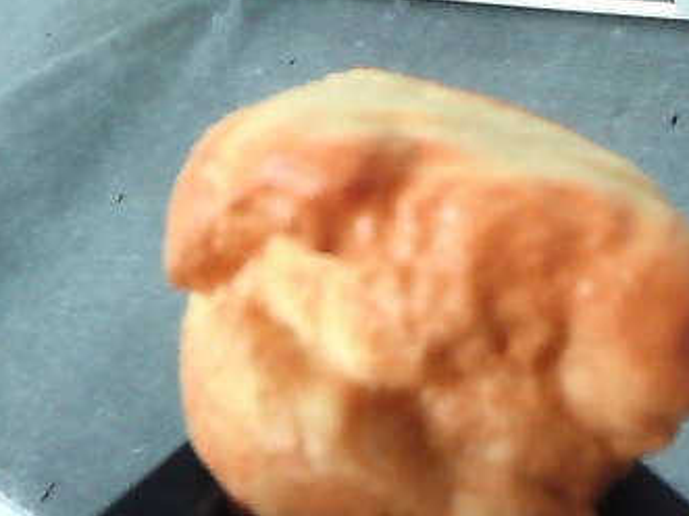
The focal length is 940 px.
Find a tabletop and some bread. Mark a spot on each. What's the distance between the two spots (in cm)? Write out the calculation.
Tabletop: pixel (21, 123), depth ≈ 59.9 cm
Bread: pixel (438, 340), depth ≈ 7.6 cm
Offset across the image ≈ 24.5 cm
Depth offset = 59.9 - 7.6 = 52.3 cm
Total distance = √(offset across the image² + depth offset²) = √(24.5² + 52.3²) = 57.8 cm
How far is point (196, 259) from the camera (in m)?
0.083
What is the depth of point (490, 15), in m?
0.466
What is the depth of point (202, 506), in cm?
8.8
